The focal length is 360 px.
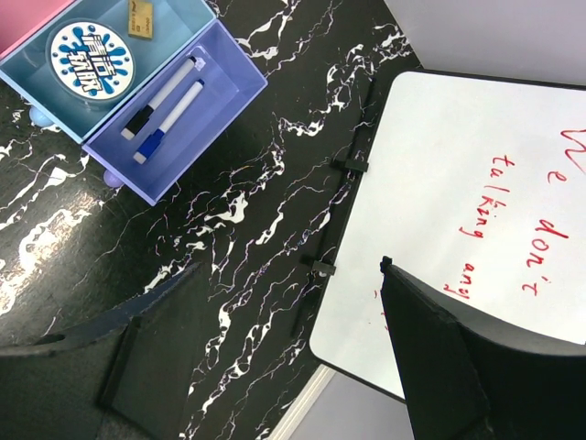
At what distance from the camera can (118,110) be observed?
305mm

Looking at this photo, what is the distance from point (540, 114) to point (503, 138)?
0.05 m

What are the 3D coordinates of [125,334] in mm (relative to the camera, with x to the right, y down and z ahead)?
(-39, 25, 81)

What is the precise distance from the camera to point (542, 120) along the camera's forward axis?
41.5cm

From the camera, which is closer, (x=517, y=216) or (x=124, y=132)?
(x=124, y=132)

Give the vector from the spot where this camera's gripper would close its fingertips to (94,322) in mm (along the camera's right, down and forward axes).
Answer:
(-49, 5, -61)

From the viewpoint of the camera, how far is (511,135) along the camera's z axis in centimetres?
42.7

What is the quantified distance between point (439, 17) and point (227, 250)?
0.41 metres

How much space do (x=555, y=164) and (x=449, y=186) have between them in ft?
0.38

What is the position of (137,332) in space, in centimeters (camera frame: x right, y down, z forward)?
(-3.8, 2.6, 8.5)

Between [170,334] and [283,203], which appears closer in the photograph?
[170,334]

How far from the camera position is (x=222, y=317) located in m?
0.46

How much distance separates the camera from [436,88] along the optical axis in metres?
0.47

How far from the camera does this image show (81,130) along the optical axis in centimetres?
34.4

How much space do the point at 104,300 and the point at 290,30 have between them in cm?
38.1

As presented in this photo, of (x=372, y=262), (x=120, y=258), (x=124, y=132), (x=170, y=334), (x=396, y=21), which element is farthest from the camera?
(x=396, y=21)

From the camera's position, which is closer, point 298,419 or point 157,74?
point 157,74

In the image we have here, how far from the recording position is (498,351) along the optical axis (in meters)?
0.06

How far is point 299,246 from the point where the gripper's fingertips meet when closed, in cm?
34.4

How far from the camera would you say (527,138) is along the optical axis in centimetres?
41.9

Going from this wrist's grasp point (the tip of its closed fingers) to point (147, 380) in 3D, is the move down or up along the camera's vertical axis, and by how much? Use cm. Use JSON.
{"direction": "down", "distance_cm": 2.0}

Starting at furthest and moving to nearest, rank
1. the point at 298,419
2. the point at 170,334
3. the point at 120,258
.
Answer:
the point at 298,419 > the point at 120,258 > the point at 170,334

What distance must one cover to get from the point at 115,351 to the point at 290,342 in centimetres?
46.0

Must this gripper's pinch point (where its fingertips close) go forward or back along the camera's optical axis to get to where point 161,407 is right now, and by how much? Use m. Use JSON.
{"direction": "back", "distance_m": 0.050}

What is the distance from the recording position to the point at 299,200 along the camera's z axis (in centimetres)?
48.2

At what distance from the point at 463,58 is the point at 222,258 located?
16.75 inches

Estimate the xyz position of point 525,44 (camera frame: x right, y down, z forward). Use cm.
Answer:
(27.2, -21.4, 42.3)
